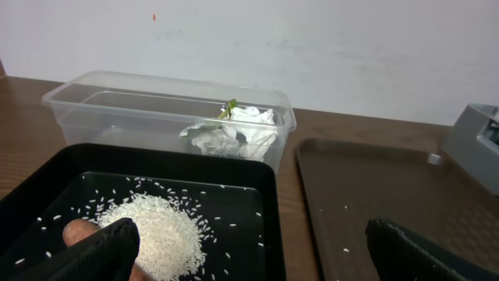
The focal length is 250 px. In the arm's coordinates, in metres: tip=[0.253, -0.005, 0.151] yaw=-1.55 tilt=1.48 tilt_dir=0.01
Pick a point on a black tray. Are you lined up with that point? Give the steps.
Black tray: pixel (90, 167)
Going straight down, the gripper lands: below the picture
Gap right in the picture ≈ -0.197 m
Gap up in the picture ≈ 0.208 m
Picture right, in the arm's axes = (cos(yaw), sin(yaw)) = (cos(-1.55), sin(-1.55)) = (0.021, -1.000)
Picture up, in the arm's axes = (-sin(yaw), cos(yaw)) = (1.000, 0.021)
Move = gap right × picture right + gap up × picture up = -0.197 × (0.021, -1.000) + 0.208 × (1.000, 0.021) = (0.204, 0.201) m
Target = tip + move = (0.253, -0.005) + (0.204, 0.201) = (0.457, 0.196) m
Length of the move = √(0.204² + 0.201²) = 0.286 m
Lined up (within 0.02 m)? 0.286 ≥ 0.02, so no
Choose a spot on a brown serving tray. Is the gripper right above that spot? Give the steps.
Brown serving tray: pixel (368, 182)
Going straight down, the gripper lands: below the picture
Gap right in the picture ≈ 0.211 m
Gap up in the picture ≈ 0.247 m
Picture right, in the arm's axes = (cos(yaw), sin(yaw)) = (cos(-1.55), sin(-1.55)) = (0.021, -1.000)
Picture up, in the arm's axes = (-sin(yaw), cos(yaw)) = (1.000, 0.021)
Move = gap right × picture right + gap up × picture up = 0.211 × (0.021, -1.000) + 0.247 × (1.000, 0.021) = (0.251, -0.206) m
Target = tip + move = (0.253, -0.005) + (0.251, -0.206) = (0.504, -0.211) m
Length of the move = √(0.251² + (-0.206)²) = 0.325 m
Lined up (within 0.02 m)? 0.325 ≥ 0.02, so no
